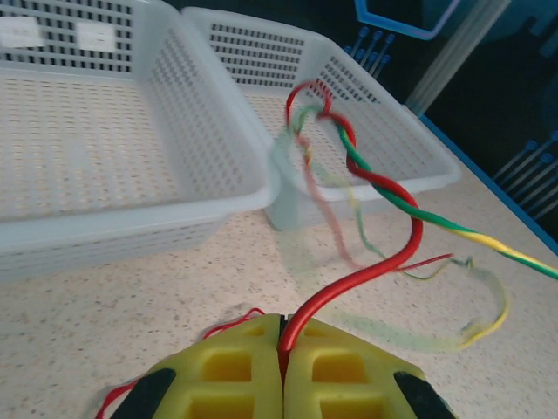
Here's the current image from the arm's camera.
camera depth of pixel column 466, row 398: 324 mm
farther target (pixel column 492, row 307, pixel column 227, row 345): pixel column 492, row 307
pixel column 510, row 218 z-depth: 612 mm
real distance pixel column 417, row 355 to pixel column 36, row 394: 318 mm
